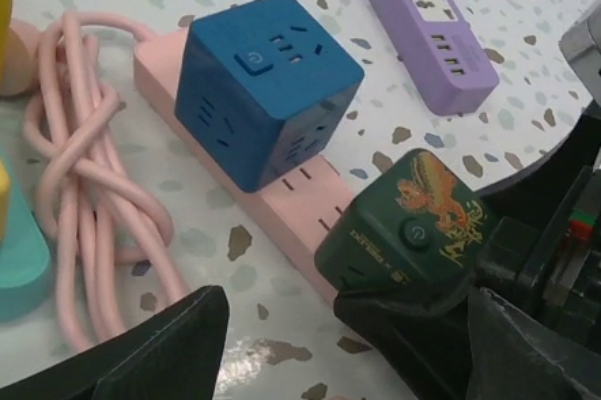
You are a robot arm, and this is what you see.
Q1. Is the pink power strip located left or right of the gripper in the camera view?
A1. Left

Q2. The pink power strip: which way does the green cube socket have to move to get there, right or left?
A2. Left

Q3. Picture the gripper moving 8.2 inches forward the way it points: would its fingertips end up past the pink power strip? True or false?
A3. True

